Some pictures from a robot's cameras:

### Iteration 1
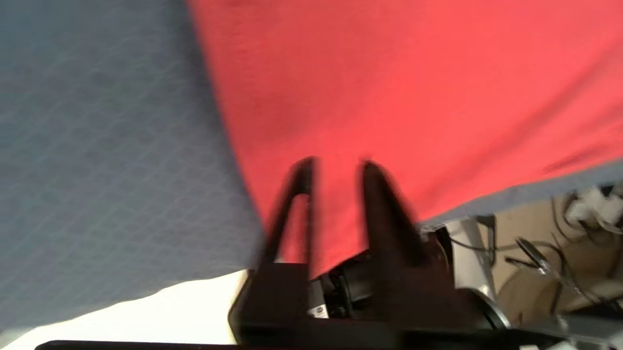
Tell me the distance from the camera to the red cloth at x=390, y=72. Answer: Maybe 147 millimetres.
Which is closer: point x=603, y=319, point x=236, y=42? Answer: Point x=236, y=42 is in front.
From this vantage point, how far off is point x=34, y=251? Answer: Looks like 131 millimetres.

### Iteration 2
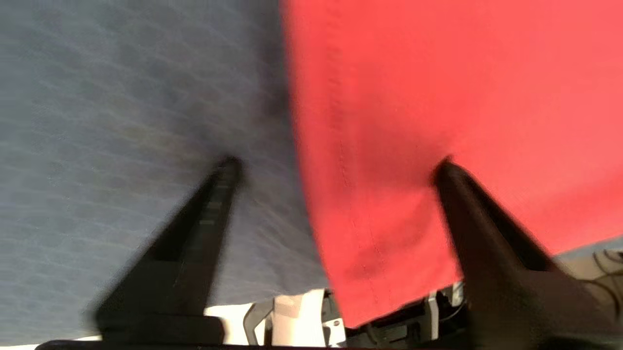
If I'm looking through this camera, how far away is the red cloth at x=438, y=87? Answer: Its depth is about 104 millimetres.
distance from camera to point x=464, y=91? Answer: 107 millimetres.
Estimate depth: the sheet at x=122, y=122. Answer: It's 91 millimetres away.

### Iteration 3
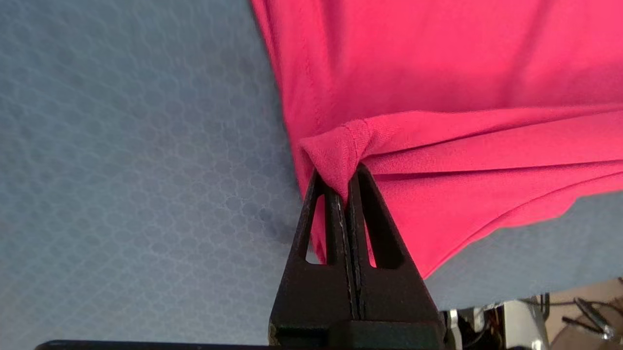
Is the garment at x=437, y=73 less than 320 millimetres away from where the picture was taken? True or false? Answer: True
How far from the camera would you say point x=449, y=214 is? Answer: Maybe 161 millimetres.
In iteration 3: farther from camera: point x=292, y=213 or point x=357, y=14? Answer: The farther one is point x=292, y=213.
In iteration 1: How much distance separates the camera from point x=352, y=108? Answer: Approximately 150 millimetres.
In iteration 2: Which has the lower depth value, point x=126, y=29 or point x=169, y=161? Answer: Looks like point x=126, y=29.
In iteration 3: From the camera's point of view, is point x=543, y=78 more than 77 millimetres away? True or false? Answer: True
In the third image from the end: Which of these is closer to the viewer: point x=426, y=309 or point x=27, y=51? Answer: Point x=426, y=309 is closer.
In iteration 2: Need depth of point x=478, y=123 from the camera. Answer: About 114 millimetres.
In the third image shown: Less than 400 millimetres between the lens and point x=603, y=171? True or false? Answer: True
